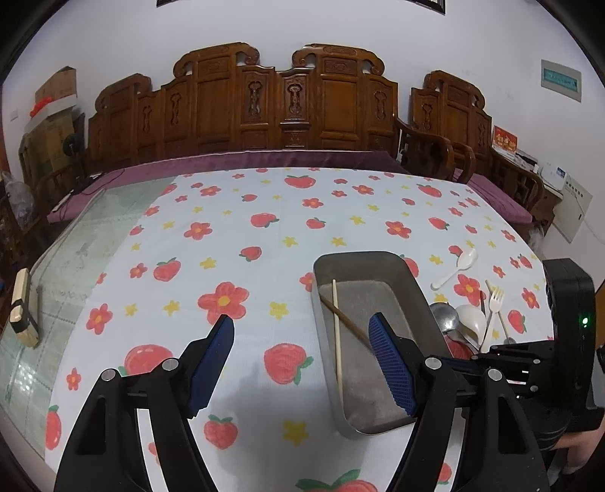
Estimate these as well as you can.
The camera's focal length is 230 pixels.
What's the distance to the spot at [368, 429] from the camera position? Approximately 176 millimeters
How far is the spot at [445, 297] from me, looking through this camera? Approximately 303 millimeters
Tell me the distance from the viewpoint to the spot at [123, 221]. Approximately 436 millimeters
Which one is closer up, the spot at [127, 162] or the spot at [164, 412]? The spot at [164, 412]
Of the spot at [254, 252] and the spot at [336, 95], is the latter farther from the camera? Yes
What is the Euclidean distance between the spot at [368, 429] and the spot at [123, 221]? Approximately 616 millimeters
